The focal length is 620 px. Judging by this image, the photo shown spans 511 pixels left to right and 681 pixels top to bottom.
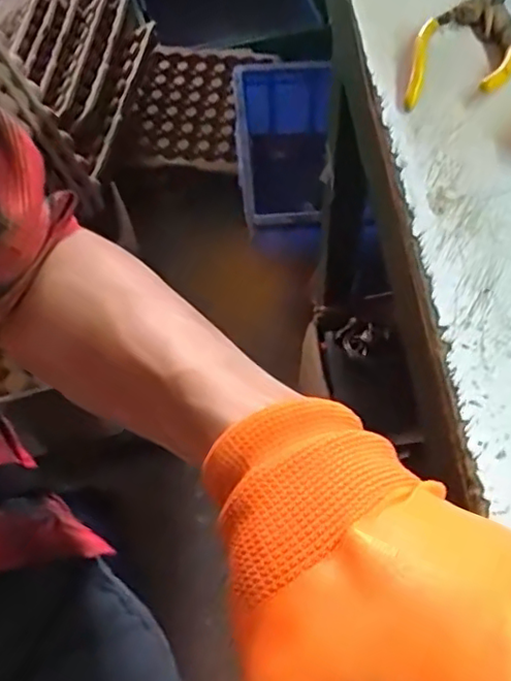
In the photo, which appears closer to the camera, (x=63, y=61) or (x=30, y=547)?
(x=30, y=547)

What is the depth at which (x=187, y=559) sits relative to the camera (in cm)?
97.1

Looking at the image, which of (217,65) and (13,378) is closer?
(13,378)

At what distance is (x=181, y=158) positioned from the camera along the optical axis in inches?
47.29

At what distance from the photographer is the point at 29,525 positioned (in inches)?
16.25

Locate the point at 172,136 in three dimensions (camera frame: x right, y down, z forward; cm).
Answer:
(-15.8, -39.9, 123.5)

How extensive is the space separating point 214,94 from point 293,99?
0.897 feet

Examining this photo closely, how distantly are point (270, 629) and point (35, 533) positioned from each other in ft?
0.891

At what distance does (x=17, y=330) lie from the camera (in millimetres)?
358

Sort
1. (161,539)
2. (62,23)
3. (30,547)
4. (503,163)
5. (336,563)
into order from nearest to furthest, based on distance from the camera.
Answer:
(336,563)
(503,163)
(30,547)
(161,539)
(62,23)

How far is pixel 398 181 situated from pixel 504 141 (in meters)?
0.073

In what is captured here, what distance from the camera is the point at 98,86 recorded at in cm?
118.7

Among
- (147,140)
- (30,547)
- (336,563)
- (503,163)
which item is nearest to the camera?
(336,563)

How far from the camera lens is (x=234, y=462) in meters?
0.217

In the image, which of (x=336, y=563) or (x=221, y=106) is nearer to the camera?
(x=336, y=563)

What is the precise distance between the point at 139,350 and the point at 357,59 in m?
0.254

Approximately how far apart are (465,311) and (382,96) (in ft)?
0.495

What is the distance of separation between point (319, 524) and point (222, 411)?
6.4 cm

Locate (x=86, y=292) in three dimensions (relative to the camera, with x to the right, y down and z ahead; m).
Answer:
(-0.083, -0.024, 0.324)

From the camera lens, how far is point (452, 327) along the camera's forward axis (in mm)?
290

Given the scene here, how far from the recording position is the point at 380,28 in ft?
1.316

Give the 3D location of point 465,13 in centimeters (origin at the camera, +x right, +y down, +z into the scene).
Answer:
(13.7, -21.4, 39.0)

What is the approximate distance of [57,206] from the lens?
0.375m
